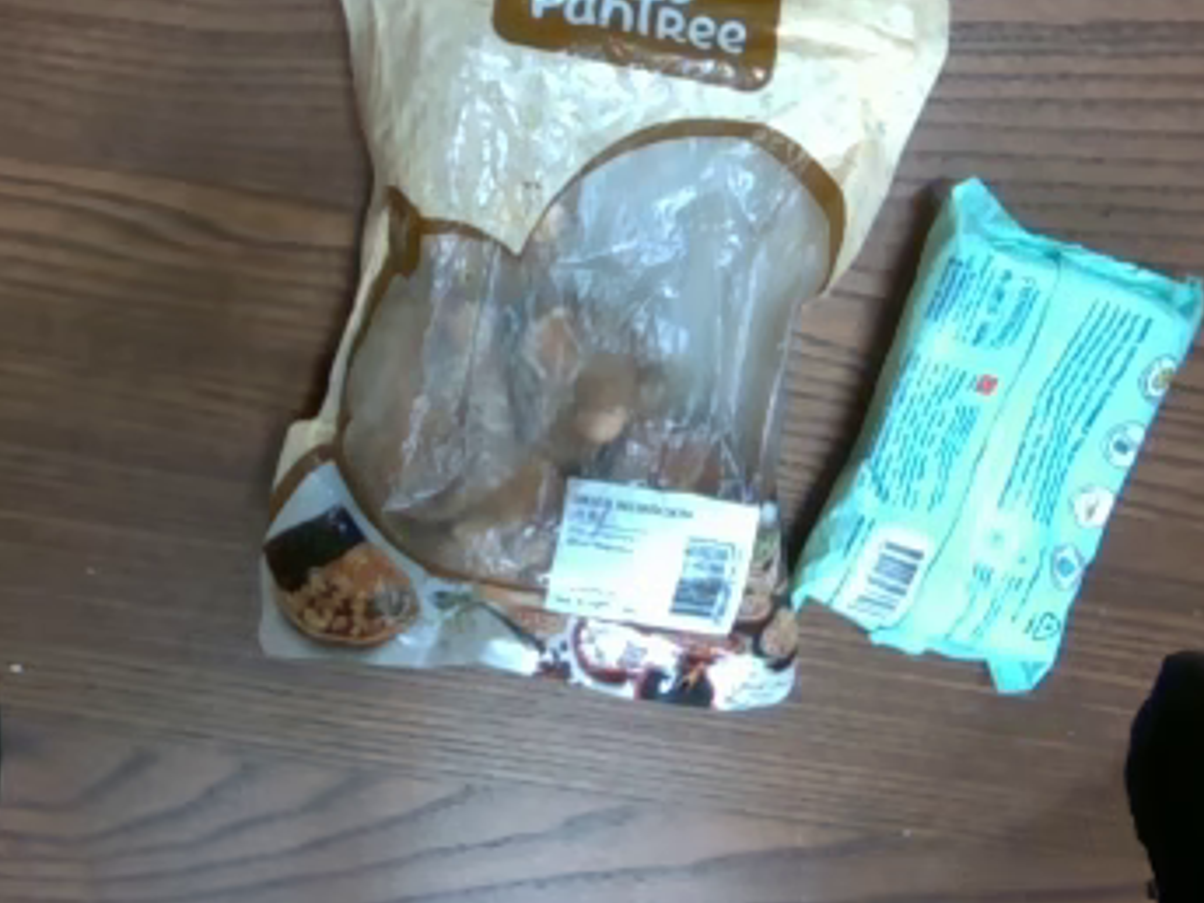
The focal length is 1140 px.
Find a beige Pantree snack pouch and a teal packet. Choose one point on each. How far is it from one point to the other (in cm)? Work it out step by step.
Beige Pantree snack pouch: at (649, 26), depth ≈ 28.0 cm
Teal packet: at (1048, 330), depth ≈ 29.2 cm
Gap in the image plane ≈ 12.9 cm
Depth gap = 29.2 - 28.0 = 1.2 cm
Total distance = sqrt(gap in the image plane^2 + depth gap^2) = sqrt(12.9^2 + 1.2^2) = 13.0 cm
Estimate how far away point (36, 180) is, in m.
0.308
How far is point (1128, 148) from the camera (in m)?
0.317
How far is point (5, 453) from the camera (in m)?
0.317
